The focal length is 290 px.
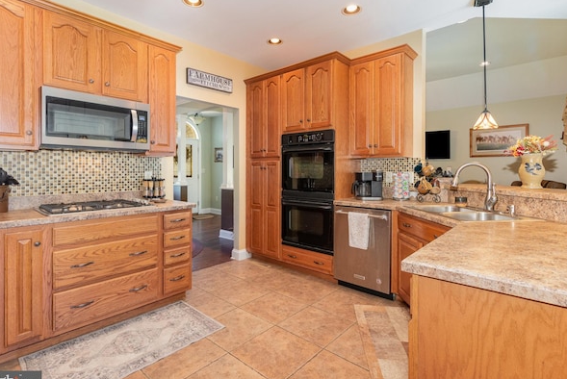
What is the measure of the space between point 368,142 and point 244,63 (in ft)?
6.78

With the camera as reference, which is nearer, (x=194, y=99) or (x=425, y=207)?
(x=425, y=207)

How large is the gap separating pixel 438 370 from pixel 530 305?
35cm

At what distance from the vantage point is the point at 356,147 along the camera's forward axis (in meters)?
3.22

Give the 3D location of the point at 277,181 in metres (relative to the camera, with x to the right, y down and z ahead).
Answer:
(-0.07, -0.10, 3.62)

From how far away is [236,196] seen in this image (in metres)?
4.00

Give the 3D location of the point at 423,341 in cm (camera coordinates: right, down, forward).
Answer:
(46, 50, 95)

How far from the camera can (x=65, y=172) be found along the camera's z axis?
248cm

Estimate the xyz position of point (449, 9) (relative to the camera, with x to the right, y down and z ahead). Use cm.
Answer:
(151, -165, 262)

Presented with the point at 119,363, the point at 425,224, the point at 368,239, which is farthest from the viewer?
the point at 368,239

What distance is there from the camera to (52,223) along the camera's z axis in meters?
1.91

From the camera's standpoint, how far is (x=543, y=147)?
2.21 meters

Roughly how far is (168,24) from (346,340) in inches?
131

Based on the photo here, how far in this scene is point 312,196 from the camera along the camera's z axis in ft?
10.7

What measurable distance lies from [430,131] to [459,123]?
0.55 meters

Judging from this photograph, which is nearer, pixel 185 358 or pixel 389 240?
pixel 185 358

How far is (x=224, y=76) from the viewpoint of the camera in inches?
145

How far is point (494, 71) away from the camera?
527 cm

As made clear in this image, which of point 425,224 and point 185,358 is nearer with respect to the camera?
point 185,358

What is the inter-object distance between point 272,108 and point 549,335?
331 centimetres

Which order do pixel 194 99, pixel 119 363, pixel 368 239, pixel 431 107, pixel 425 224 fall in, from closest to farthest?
pixel 119 363 < pixel 425 224 < pixel 368 239 < pixel 194 99 < pixel 431 107

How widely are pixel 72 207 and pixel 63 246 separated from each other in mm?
361

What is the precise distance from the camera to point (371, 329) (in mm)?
2245
